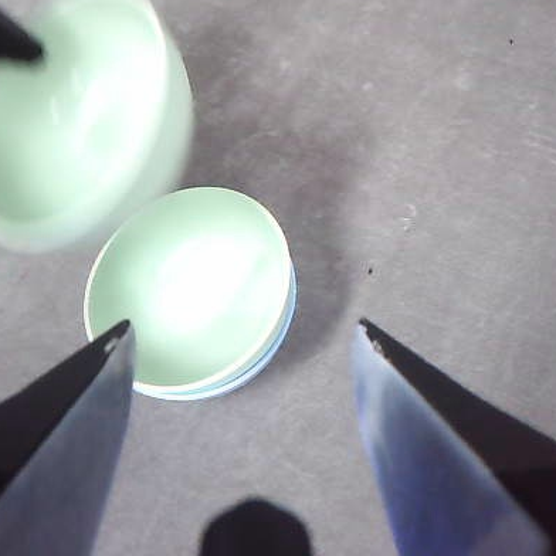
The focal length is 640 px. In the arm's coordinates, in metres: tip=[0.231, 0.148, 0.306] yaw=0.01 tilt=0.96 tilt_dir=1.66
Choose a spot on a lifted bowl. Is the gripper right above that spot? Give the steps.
Lifted bowl: pixel (78, 118)
Where the gripper would land: (293, 512)
Gap right in the image ≈ -0.145 m
Gap up in the image ≈ 0.260 m
Image right, in the arm's axes = (cos(yaw), sin(yaw)) = (cos(0.01), sin(0.01)) = (1.000, 0.010)
Image up, in the arm's axes = (-sin(yaw), cos(yaw)) = (-0.010, 1.000)
Move = gap right × image right + gap up × image up = -0.145 × (1.000, 0.010) + 0.260 × (-0.010, 1.000) = (-0.148, 0.259) m
New position = tip + move = (0.231, 0.148) + (-0.148, 0.259) = (0.083, 0.407) m
Length of the move = √((-0.148)² + 0.259²) = 0.298 m
Lined up (within 0.02 m)? 0.298 ≥ 0.02, so no
